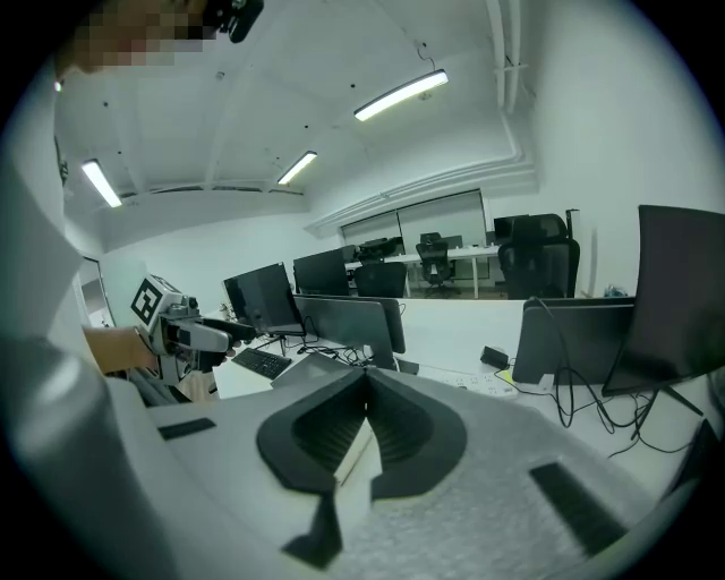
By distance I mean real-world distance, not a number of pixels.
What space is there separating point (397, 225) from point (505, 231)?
7.662ft

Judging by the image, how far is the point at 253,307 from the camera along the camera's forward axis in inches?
35.67

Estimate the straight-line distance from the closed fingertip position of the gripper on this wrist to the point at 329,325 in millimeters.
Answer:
762

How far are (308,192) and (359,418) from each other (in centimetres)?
601.2

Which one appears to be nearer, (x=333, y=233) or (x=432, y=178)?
(x=432, y=178)

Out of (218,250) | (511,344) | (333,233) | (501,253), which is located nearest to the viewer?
(511,344)

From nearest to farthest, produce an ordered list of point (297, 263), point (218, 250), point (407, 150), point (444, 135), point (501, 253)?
point (501, 253)
point (297, 263)
point (444, 135)
point (407, 150)
point (218, 250)

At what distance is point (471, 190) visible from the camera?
2.702 m

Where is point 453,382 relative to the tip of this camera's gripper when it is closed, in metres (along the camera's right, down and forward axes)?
(0.277, 0.235, 0.328)

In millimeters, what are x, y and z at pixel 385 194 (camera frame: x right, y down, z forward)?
(439, -1785, 3073)

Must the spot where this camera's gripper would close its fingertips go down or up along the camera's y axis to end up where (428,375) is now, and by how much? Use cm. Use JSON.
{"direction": "down", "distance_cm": 25.6}

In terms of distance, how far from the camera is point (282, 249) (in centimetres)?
450.3

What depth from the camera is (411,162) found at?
9.482ft

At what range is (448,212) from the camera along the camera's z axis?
123.28 inches

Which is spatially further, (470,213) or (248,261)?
(248,261)

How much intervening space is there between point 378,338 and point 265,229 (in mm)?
4758

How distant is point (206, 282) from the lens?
3.001 meters

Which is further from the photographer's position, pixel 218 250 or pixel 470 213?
pixel 218 250

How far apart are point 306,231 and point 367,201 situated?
257.2cm

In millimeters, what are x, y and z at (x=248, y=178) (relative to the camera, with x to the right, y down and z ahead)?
(-2883, -2707, 3399)

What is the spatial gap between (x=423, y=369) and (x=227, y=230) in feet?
15.750

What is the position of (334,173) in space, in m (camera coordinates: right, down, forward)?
(-0.767, -3.023, 4.090)

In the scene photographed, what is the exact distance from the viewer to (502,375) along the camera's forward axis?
388mm

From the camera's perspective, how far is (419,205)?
3444mm

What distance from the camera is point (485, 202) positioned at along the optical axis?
2.530 m

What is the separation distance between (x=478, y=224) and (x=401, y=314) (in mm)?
3026

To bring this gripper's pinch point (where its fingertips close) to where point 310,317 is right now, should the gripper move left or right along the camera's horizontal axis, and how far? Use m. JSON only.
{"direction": "left", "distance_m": 0.286}
